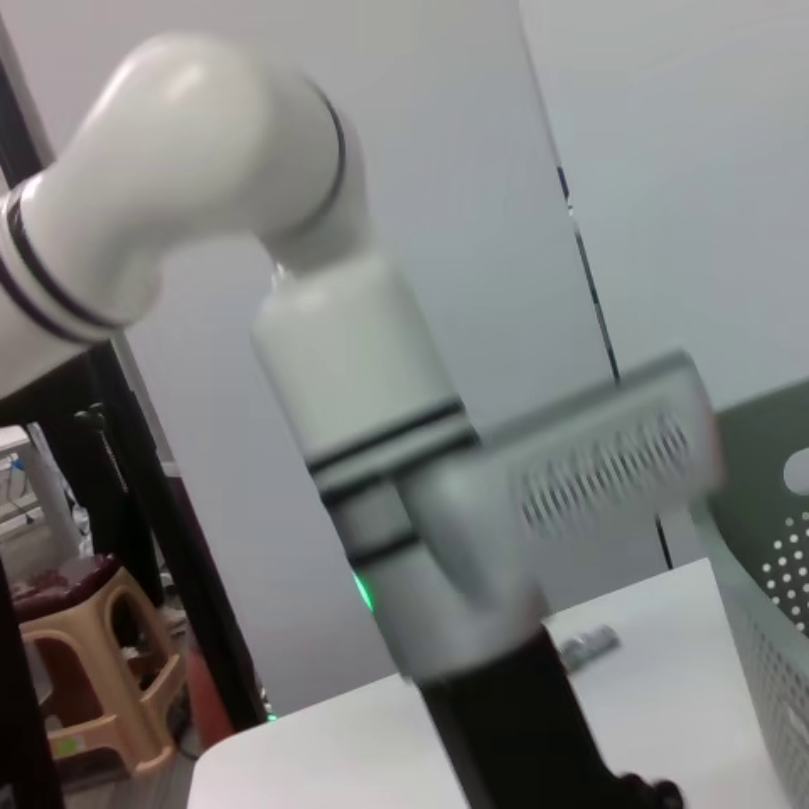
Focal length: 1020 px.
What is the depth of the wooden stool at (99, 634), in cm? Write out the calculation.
Real size ≈ 54.1 cm
Endpoints: (80, 559), (135, 773)
Size in the image = √((135 − 80)² + (773 − 559)²) = 221 px
Depth = focal length × real size ÷ size in the image = 1020 × 54.1 ÷ 221 = 249.7 cm
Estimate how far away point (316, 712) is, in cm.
80.2
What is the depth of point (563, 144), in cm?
85.3
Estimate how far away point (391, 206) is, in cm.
86.1
